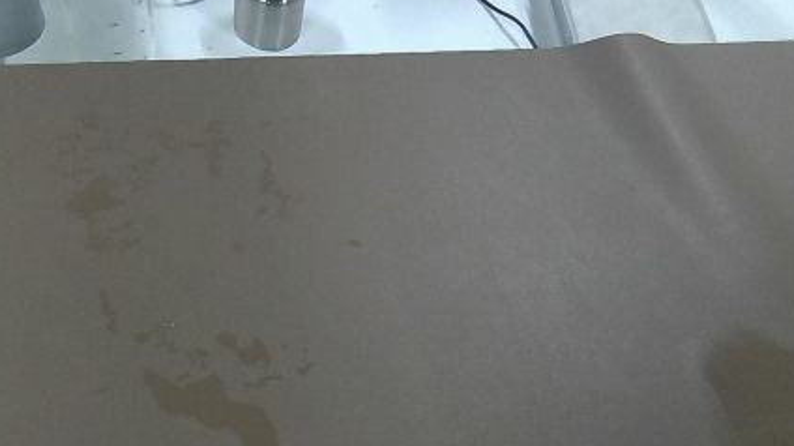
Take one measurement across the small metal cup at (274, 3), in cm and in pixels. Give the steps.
Actual size ≈ 5.6 cm
Edge pixels: (235, 3), (304, 3)
Size in pixels = 304 - 235 = 69 px
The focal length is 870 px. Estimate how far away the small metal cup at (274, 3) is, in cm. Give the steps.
Distance from the camera = focal length * actual size / size in pixels = 870 * 5.6 / 69 = 70.6 cm
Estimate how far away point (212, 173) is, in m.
0.512
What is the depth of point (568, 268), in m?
0.523
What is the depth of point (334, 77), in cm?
57.3
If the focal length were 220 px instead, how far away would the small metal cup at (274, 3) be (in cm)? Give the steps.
Distance from the camera = focal length * actual size / size in pixels = 220 * 5.6 / 69 = 17.9 cm
